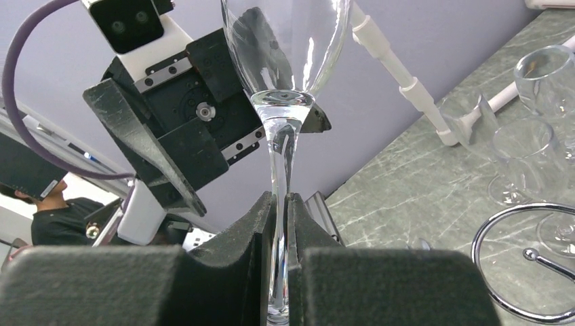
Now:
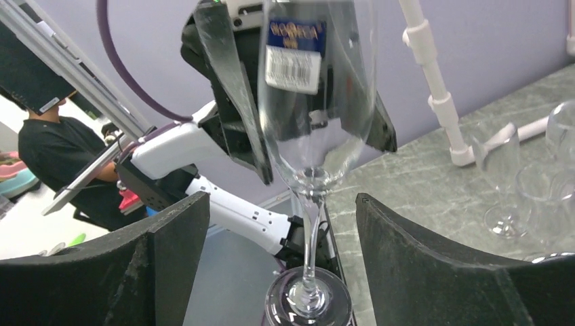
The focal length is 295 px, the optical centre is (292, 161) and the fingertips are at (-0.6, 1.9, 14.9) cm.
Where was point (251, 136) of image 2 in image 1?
[174, 182]
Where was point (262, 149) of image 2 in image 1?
[187, 189]
